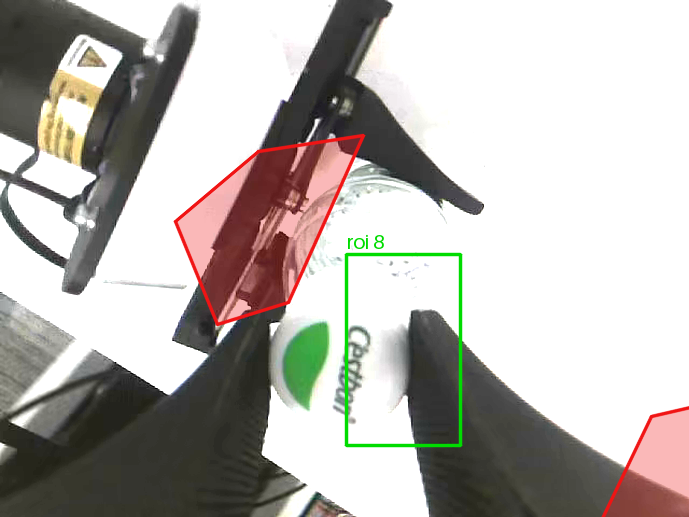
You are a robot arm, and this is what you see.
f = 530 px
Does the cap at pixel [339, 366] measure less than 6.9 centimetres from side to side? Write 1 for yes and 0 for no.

1

